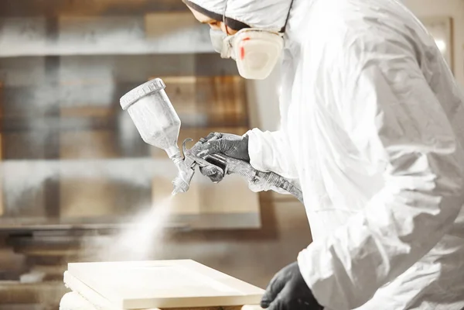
Tell me the distance from the camera to the metal canister lid at (x=141, y=92).
[A] 0.4 m [B] 0.7 m [C] 1.2 m [D] 2.0 m
[D]
How long is the spray paint gun at (x=167, y=136), as best you can tell?
[A] 0.4 m [B] 1.2 m [C] 2.0 m [D] 0.7 m
[A]
In the real world, how long is the spray gun handle at (x=253, y=173)? Roughly is fine.
0.2 m
How long is the metal canister lid at (x=141, y=92)? Roughly is fine.
0.1 m
